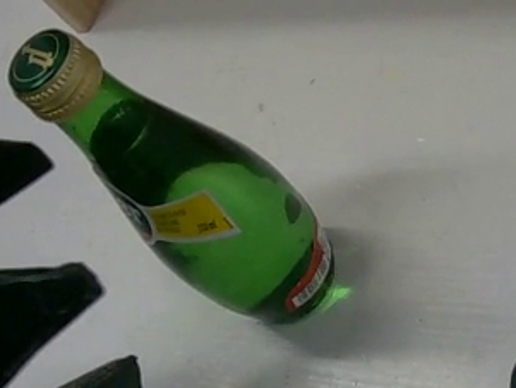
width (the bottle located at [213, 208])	5 centimetres.
